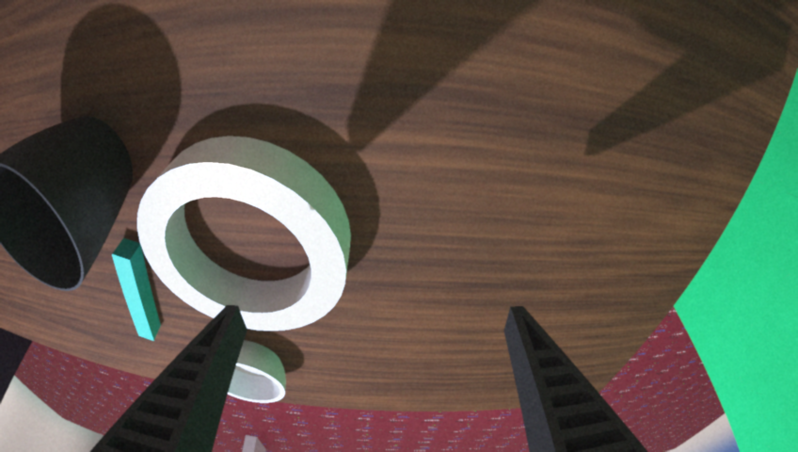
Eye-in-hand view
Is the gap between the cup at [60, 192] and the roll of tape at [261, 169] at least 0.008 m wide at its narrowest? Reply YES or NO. YES.
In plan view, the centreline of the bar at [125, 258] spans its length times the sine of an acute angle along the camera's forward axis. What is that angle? 72 degrees.
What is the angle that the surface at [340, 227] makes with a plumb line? 0 degrees.
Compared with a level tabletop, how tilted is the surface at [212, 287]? 90 degrees.
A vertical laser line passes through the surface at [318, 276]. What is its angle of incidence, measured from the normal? 0 degrees.
